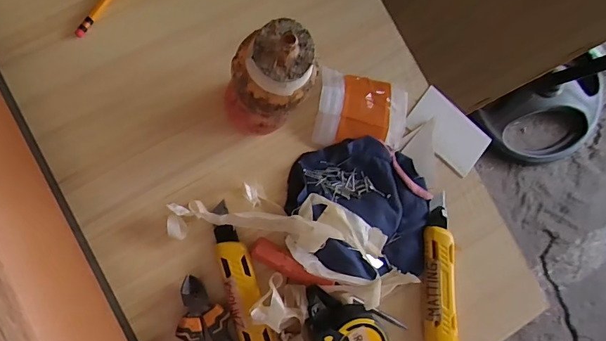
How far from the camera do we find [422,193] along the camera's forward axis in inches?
17.31

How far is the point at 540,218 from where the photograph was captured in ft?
4.734

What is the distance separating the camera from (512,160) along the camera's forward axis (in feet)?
4.439

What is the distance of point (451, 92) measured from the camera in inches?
39.81

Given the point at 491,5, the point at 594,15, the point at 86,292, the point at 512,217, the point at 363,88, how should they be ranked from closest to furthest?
1. the point at 86,292
2. the point at 363,88
3. the point at 594,15
4. the point at 491,5
5. the point at 512,217

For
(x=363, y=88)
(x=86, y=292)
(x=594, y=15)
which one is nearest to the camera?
(x=86, y=292)

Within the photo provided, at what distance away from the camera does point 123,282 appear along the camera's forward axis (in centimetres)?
37.5

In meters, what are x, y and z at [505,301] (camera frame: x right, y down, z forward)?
(0.212, 0.139, 0.456)

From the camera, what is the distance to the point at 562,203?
1.395 metres

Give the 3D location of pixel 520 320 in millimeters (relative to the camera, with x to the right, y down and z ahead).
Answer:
(227, 159, 456)

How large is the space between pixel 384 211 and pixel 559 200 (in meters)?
1.219

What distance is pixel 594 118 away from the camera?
141.8 centimetres

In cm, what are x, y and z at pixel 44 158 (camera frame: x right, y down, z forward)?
(-23.8, -1.1, 36.6)

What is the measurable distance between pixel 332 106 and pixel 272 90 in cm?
15.3

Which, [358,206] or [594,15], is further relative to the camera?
[594,15]

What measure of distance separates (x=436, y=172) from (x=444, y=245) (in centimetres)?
7.6

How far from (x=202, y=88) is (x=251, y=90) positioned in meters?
0.148

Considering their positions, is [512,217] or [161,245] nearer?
[161,245]

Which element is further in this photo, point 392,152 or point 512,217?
point 512,217

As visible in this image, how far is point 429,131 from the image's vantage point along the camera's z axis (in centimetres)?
45.3

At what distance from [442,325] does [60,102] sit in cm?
42.9

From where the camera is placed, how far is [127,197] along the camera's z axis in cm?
38.3

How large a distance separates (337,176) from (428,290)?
147 mm
